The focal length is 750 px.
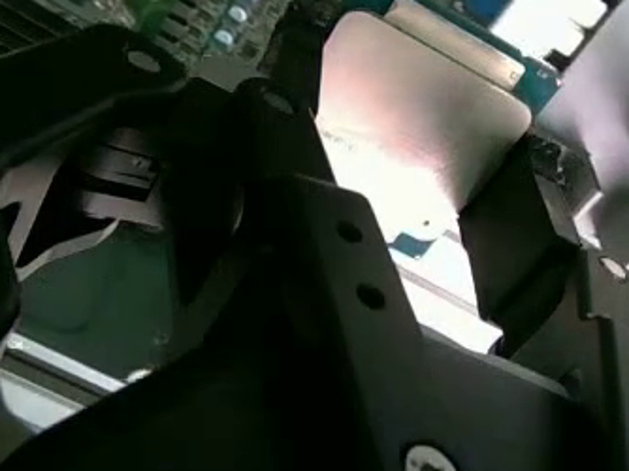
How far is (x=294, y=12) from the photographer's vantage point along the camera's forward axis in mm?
137

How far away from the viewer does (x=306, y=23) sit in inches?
5.31

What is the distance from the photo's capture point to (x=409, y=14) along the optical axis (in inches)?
5.13

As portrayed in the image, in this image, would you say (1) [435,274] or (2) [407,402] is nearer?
(2) [407,402]

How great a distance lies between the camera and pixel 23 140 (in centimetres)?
8.4

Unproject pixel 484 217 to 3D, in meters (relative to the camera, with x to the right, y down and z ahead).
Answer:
(0.034, -0.004, 0.147)

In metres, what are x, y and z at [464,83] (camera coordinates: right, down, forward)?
(0.028, -0.028, 0.136)

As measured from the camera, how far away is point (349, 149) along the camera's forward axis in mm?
146

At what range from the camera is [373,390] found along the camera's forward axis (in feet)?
0.224

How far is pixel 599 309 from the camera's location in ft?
0.343

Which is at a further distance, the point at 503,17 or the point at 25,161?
the point at 503,17

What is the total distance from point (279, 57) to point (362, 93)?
20 mm

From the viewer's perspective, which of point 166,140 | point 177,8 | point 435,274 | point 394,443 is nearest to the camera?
point 394,443

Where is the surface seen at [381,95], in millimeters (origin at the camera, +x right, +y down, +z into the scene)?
(13, -26, 139)

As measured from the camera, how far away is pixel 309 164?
0.099 metres

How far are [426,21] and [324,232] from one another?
64mm

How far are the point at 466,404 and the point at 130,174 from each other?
54mm

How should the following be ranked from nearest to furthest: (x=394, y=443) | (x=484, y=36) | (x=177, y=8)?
(x=394, y=443) → (x=484, y=36) → (x=177, y=8)

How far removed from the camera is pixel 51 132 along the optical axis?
0.087 metres

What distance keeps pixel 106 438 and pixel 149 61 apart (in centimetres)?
5.9

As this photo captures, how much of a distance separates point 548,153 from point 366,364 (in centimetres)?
9.0

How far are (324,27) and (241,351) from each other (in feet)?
0.256

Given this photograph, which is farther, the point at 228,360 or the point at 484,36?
the point at 484,36
